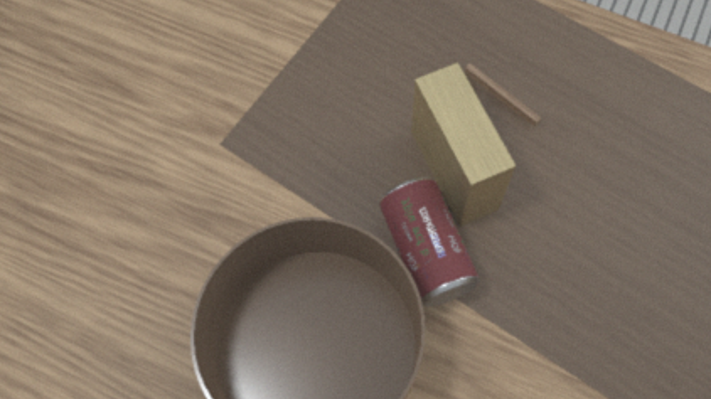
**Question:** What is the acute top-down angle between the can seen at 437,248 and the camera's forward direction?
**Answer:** 16°

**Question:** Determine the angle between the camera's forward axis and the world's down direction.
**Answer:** 21°

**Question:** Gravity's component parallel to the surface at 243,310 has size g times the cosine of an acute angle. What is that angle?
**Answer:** 90°

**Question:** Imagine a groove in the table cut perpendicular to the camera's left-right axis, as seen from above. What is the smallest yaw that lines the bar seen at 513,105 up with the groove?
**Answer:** 42°

